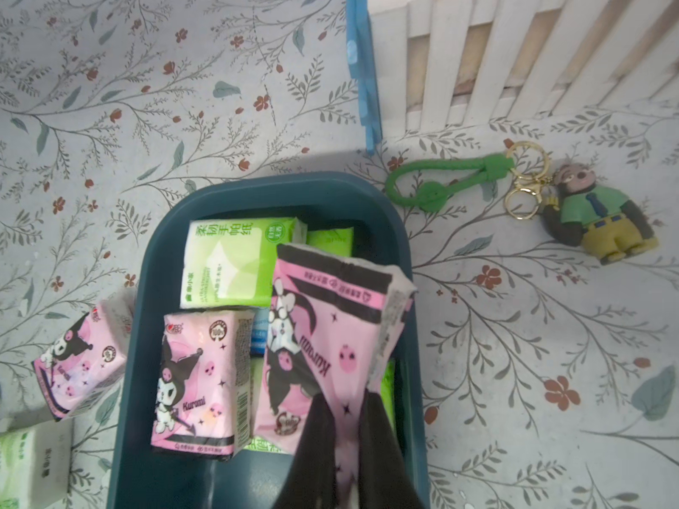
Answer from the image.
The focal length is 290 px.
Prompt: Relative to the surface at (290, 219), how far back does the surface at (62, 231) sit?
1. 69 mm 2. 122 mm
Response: 2

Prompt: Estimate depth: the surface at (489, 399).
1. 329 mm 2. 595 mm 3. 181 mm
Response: 3

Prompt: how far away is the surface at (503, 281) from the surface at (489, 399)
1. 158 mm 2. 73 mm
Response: 2

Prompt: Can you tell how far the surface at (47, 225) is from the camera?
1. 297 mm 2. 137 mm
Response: 1

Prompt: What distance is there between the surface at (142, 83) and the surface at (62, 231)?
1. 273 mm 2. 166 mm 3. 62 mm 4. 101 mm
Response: 2

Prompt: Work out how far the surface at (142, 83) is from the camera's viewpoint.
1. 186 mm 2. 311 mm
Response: 2

